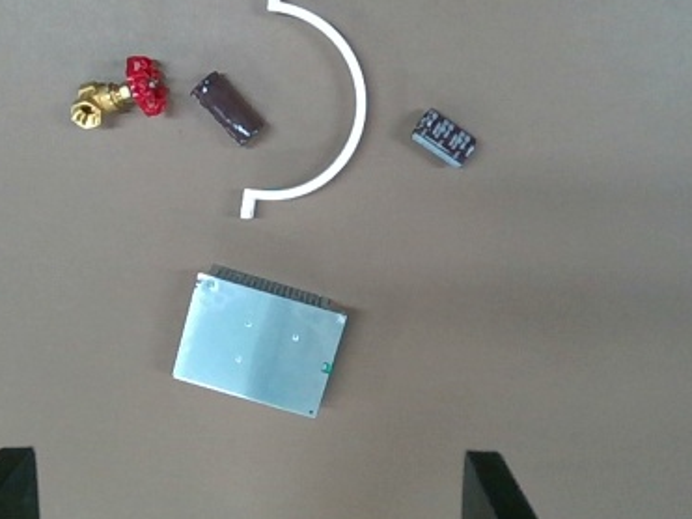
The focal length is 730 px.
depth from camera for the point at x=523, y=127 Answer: 0.61 m.
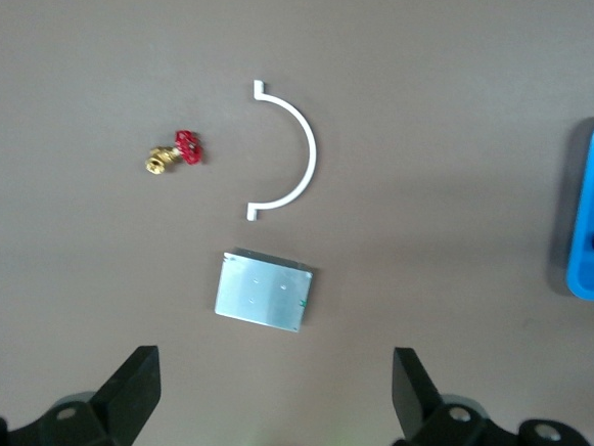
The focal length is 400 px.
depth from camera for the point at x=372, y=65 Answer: 0.55 m.
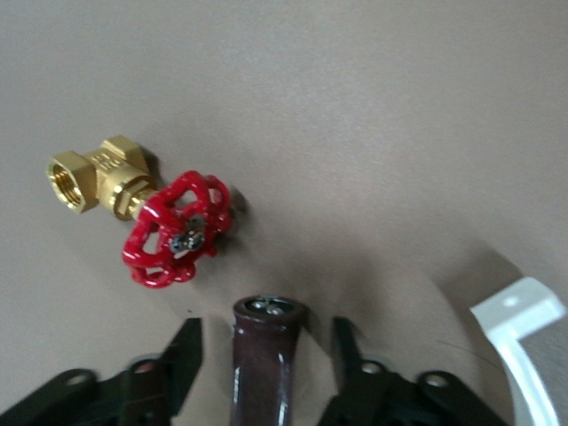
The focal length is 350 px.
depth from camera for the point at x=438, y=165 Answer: 0.14 m.
